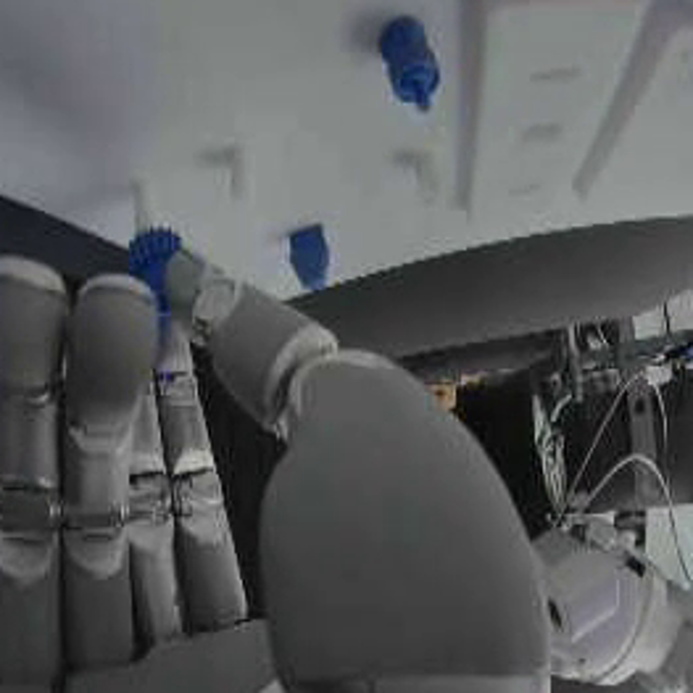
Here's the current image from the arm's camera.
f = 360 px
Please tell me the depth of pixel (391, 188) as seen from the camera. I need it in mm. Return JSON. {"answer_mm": 166}
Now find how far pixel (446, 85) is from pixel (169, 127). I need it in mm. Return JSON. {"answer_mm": 91}
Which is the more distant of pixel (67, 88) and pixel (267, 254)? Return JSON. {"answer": "pixel (267, 254)"}
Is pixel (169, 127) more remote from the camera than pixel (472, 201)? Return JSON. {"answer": false}
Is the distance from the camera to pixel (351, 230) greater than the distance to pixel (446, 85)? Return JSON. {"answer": true}
